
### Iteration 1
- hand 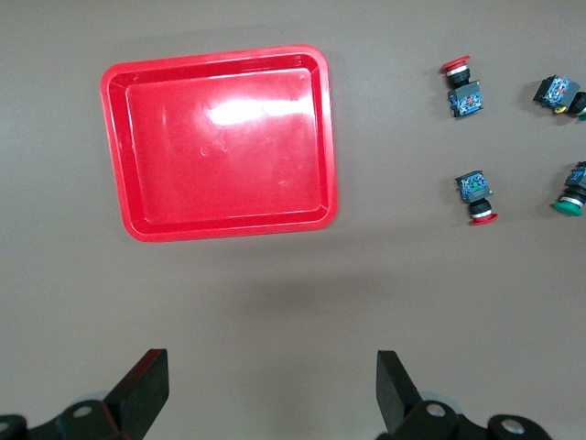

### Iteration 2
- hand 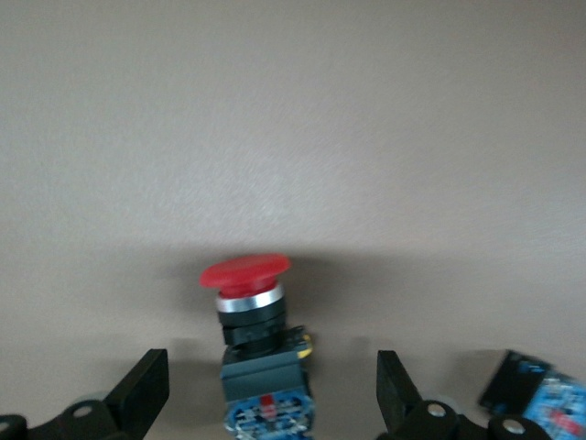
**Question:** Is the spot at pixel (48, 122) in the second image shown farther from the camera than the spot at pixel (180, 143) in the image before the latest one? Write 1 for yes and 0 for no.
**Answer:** 0

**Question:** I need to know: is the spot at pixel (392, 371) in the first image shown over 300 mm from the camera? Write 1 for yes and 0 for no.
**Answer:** 0

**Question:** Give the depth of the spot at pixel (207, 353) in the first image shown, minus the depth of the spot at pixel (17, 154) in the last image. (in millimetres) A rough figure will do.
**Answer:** 443 mm.

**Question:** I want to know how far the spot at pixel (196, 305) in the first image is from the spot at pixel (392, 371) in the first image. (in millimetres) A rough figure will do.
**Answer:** Approximately 513 mm.

